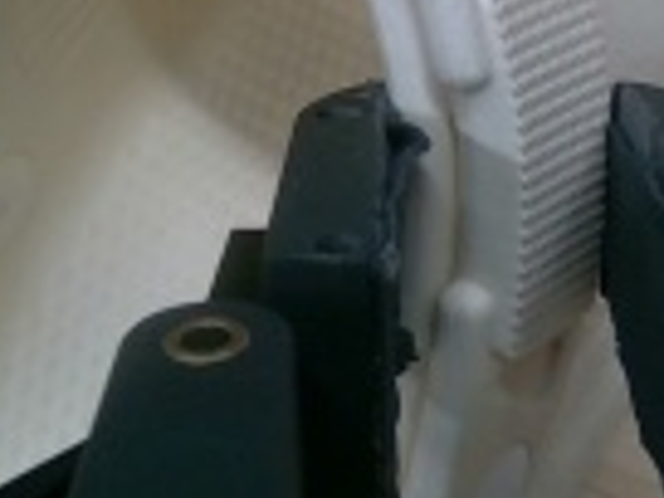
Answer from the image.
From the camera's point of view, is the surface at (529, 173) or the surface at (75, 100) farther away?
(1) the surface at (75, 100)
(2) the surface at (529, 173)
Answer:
(1)
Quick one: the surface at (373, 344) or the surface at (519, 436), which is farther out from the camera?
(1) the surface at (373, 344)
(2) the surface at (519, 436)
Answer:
(2)
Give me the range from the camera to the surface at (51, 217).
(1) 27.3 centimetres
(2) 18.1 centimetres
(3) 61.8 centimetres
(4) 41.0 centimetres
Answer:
(2)
